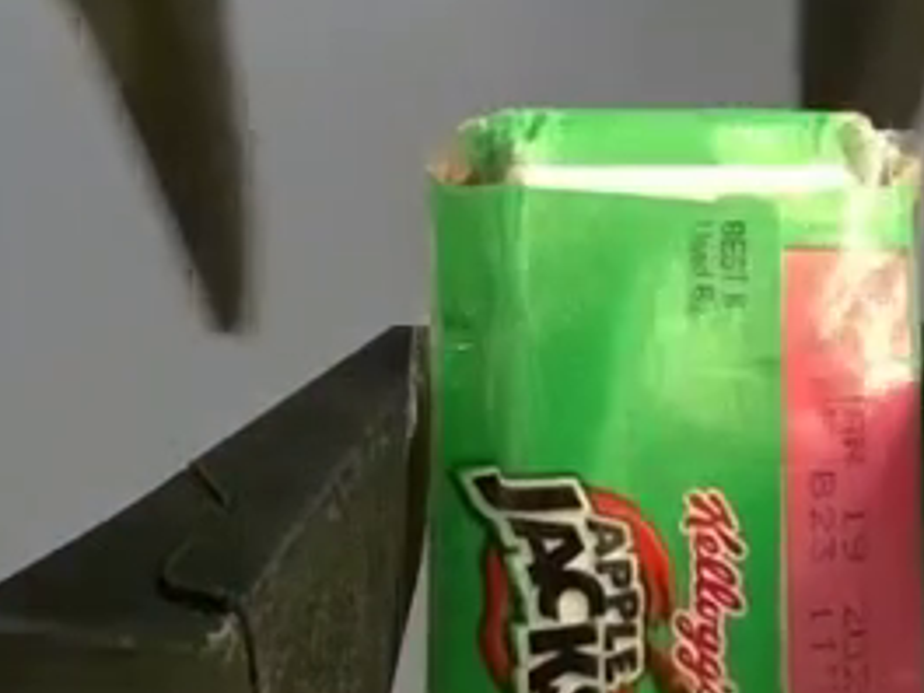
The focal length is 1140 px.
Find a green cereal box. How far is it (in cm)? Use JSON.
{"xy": [670, 460], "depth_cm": 8.8}
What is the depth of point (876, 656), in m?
0.088
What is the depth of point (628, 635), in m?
0.086
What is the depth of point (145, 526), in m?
0.067
